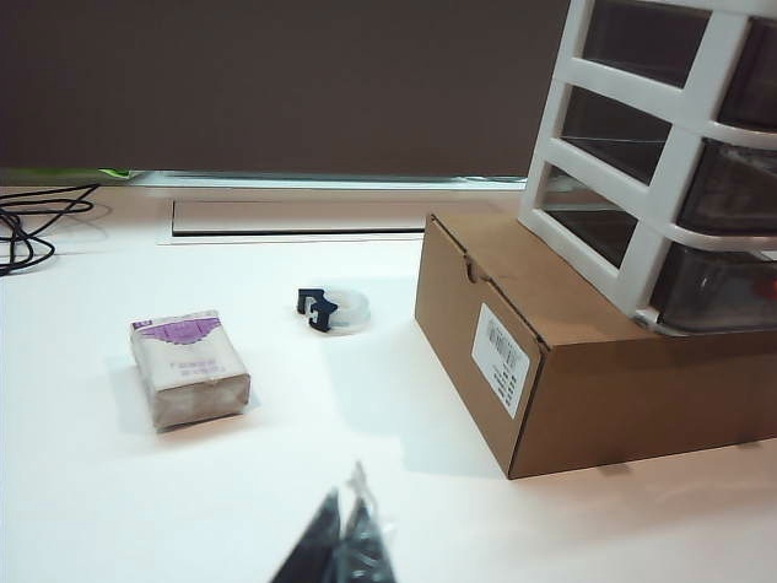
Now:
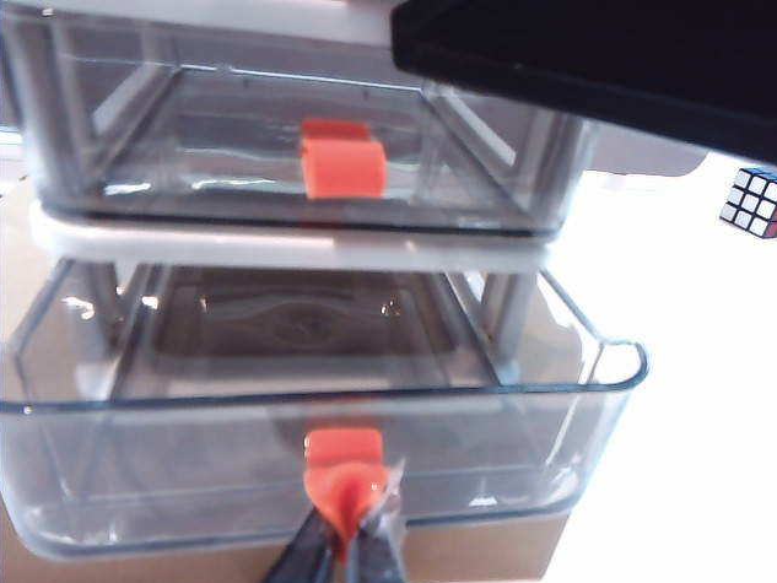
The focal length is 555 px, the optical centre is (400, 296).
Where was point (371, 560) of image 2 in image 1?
on the gripper
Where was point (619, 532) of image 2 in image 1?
out of view
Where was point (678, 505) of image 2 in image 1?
out of view
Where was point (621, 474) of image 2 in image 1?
out of view
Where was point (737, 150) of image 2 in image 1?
moved
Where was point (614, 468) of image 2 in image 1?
out of view
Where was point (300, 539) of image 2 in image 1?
on the gripper
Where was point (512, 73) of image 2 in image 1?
out of view
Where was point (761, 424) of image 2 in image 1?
out of view
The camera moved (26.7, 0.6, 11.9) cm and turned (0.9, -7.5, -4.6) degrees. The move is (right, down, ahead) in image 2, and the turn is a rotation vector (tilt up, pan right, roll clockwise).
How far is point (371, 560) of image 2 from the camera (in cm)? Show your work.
In image 1: it moves with the camera, so can't triangulate
Depth by eye ≈ 8.0 cm
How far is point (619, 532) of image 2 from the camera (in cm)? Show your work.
In image 1: out of view, so can't triangulate
Depth by eye ≈ 25.7 cm
